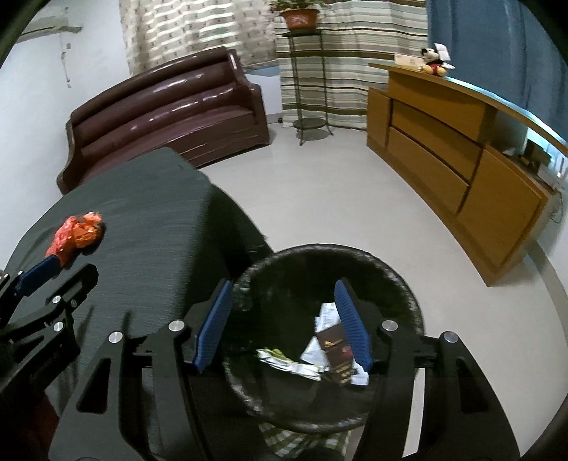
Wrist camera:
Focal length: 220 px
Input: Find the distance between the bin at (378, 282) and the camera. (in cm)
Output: 25.2cm
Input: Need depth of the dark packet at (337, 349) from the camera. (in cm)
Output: 23.1cm
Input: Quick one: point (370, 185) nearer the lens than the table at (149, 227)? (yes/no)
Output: No
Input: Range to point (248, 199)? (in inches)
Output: 46.0in
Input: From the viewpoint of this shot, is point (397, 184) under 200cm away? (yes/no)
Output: Yes
